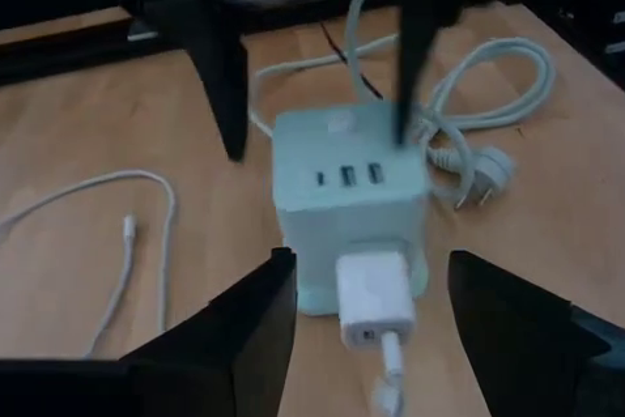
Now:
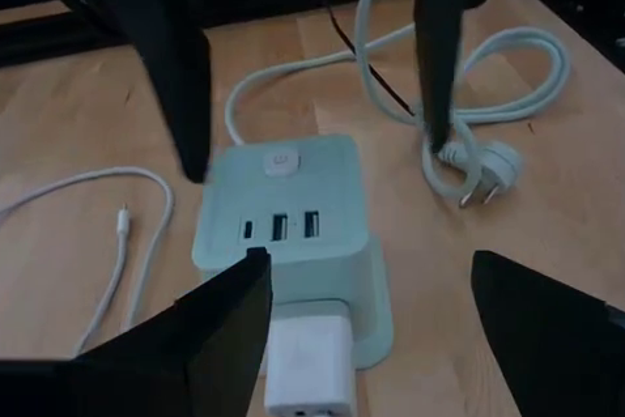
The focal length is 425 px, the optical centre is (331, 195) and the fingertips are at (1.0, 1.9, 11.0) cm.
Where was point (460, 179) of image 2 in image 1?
[455, 183]
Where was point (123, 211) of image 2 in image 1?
[130, 216]
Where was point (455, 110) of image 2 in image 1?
[445, 116]
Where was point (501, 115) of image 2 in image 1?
[490, 121]
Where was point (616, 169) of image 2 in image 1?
[603, 172]
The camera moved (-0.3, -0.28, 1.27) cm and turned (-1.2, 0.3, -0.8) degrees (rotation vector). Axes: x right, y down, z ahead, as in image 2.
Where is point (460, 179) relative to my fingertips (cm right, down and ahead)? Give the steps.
Same point in image 1: (455, 183)
Lens distortion: small
With the camera's turn undone = (455, 183) rotated by (1.2, -0.3, 0.8) degrees = (453, 176)
Shift in x = 453 - 460 = -7 px, too small to triangulate
Depth by eye ≈ 27.7 cm
Right of the camera = (x - centre x) · depth / focal length = (460 - 331) · 27.7 / 425 = 8.4 cm
Down from the camera = (y - centre y) · depth / focal length = (179 - 195) · 27.7 / 425 = -1.0 cm
From the fingertips = (right, down, depth) - fingertips = (8.4, -1.0, 27.7) - (1.0, 1.9, 11.0) = (7.4, -2.9, 16.7) cm
Would closing now pinch that exact spot? no
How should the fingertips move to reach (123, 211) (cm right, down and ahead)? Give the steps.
Same point in image 1: (130, 216)
Lens distortion: small
With the camera's turn undone = (130, 216) rotated by (1.2, -0.3, 0.8) degrees = (127, 204)
Shift in y = 204 - 211 = -7 px, too small to triangulate
Depth by eye ≈ 29.5 cm
Right of the camera = (x - centre x) · depth / focal length = (123 - 331) · 29.5 / 425 = -14.4 cm
Down from the camera = (y - centre y) · depth / focal length = (211 - 195) · 29.5 / 425 = 1.1 cm
From the fingertips = (right, down, depth) - fingertips = (-14.4, 1.1, 29.5) - (1.0, 1.9, 11.0) = (-15.4, -0.8, 18.5) cm
Would closing now pinch that exact spot? no
